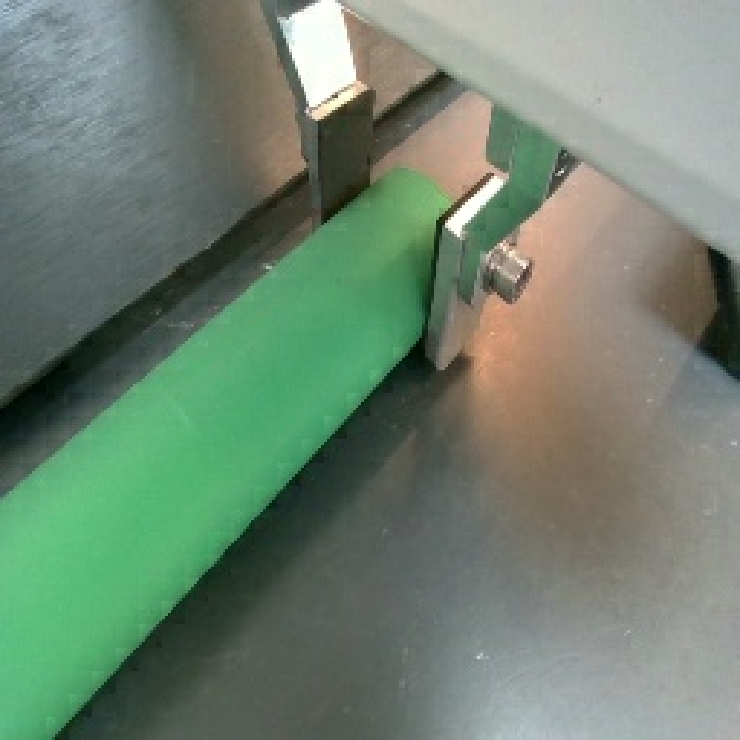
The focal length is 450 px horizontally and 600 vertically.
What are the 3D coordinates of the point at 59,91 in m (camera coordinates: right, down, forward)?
(-0.098, -0.069, 0.145)

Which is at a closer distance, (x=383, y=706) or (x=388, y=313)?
(x=383, y=706)

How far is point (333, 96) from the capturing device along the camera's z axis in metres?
0.145

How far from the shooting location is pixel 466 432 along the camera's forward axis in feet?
0.441

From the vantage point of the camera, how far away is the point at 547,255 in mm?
167

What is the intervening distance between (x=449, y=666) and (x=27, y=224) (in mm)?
156

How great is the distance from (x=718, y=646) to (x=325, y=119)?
0.147m

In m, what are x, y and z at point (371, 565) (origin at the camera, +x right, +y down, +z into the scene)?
(0.003, 0.037, 0.118)

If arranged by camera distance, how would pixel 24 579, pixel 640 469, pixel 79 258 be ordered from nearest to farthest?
pixel 24 579, pixel 640 469, pixel 79 258

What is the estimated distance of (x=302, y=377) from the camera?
12.5 centimetres

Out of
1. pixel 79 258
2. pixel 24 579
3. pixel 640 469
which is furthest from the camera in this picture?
pixel 79 258

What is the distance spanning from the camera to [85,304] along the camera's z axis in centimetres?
14.6

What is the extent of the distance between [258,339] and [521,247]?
10.3cm

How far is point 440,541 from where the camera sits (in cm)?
11.9

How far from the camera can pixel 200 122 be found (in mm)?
163

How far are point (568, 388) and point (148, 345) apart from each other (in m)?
0.139

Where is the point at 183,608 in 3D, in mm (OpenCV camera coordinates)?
(-45, 45, 115)

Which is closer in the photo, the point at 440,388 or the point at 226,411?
the point at 226,411

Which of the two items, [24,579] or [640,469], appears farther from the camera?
[640,469]

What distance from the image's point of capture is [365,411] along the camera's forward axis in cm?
13.9

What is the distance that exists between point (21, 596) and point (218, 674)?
4.4 centimetres

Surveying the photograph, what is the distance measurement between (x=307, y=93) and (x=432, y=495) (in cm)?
9.8

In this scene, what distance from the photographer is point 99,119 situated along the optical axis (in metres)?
0.150
